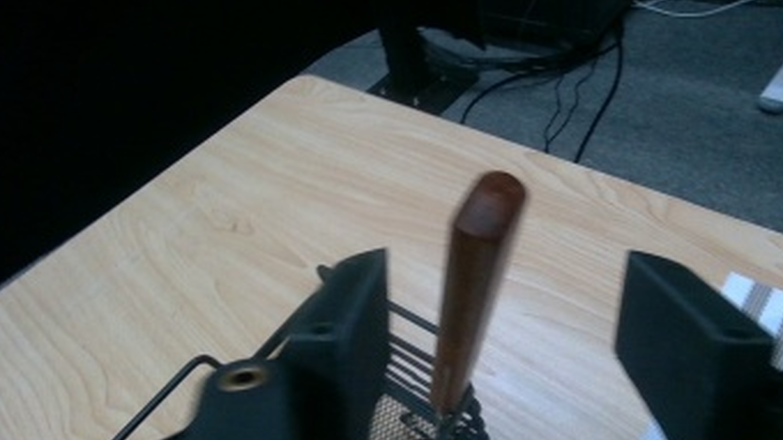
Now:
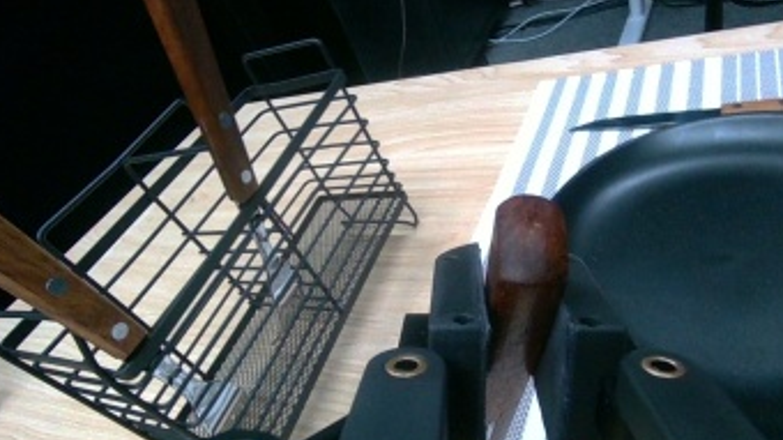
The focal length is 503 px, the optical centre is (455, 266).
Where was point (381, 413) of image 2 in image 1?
on the gripper
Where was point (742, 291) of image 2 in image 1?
out of view
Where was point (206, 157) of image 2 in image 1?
[267, 156]
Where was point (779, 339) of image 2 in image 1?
out of view
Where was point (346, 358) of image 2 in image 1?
out of view
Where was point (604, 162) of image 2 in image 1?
out of view
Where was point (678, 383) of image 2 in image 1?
on the gripper
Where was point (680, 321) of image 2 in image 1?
out of view
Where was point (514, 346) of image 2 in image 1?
on the gripper
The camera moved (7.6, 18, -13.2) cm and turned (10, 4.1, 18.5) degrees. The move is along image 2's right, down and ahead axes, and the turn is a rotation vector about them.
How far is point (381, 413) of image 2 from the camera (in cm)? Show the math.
Match in image 1: it moves with the camera, so can't triangulate
Depth ≈ 6.1 cm
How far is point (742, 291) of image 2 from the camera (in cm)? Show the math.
Match in image 1: out of view, so can't triangulate
Depth ≈ 24.7 cm
